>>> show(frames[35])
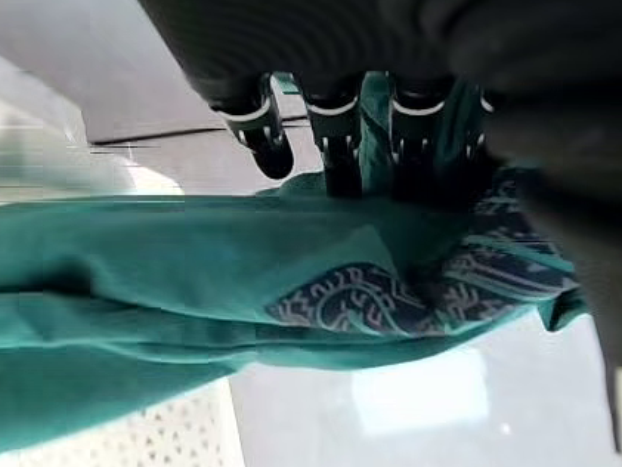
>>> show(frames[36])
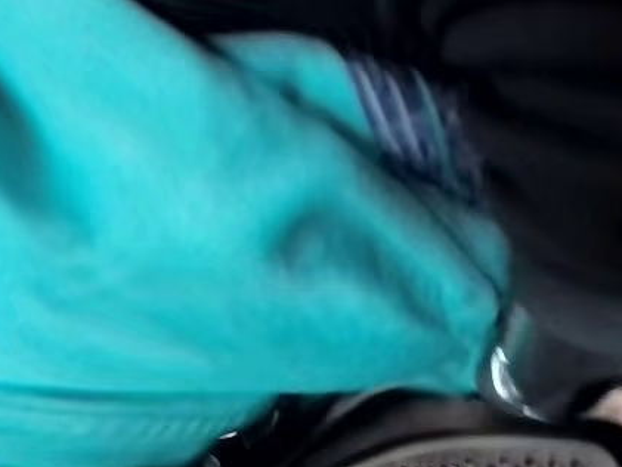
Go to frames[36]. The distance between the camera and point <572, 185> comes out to 64 millimetres.
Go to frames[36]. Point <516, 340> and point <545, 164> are 54 millimetres apart.
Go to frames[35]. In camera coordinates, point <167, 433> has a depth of 320 millimetres.
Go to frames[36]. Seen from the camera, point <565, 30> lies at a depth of 48 millimetres.
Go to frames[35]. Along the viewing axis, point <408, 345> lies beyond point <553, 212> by 60 millimetres.
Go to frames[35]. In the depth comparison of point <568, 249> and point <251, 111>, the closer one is point <568, 249>.
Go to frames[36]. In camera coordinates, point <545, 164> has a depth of 64 millimetres.
